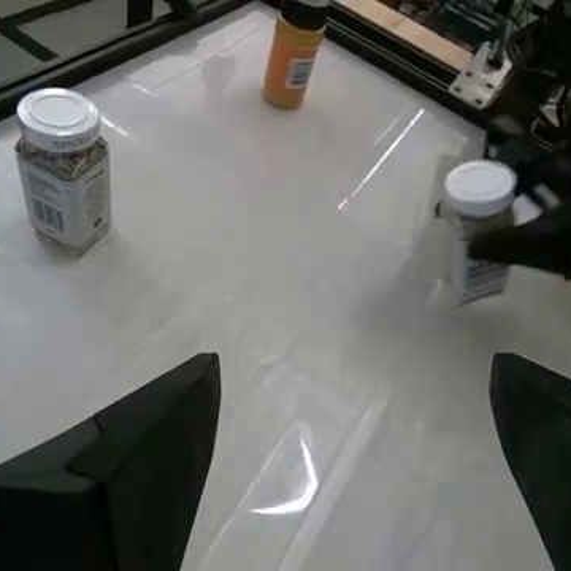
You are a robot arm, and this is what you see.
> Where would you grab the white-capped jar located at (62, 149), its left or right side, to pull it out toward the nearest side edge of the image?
left
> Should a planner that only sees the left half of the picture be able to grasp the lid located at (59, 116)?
yes
